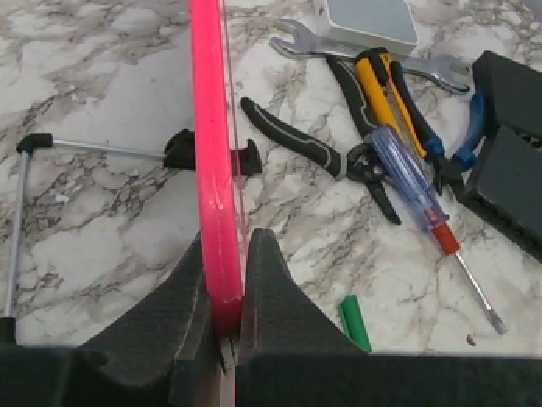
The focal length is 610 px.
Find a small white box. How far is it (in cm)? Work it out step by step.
Pixel: (362, 17)
Edge pixels: (315, 5), (415, 30)
Size in pixels = sqrt((415 - 315)^2 + (30 - 5)^2) = 103 px
Actual size ≈ 10.6 cm
Distance from the camera = focal length * actual size / size in pixels = 610 * 10.6 / 103 = 62.8 cm
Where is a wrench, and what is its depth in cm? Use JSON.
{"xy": [441, 69], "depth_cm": 63.1}
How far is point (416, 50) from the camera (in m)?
0.64
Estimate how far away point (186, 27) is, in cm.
53.3
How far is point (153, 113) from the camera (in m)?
0.47
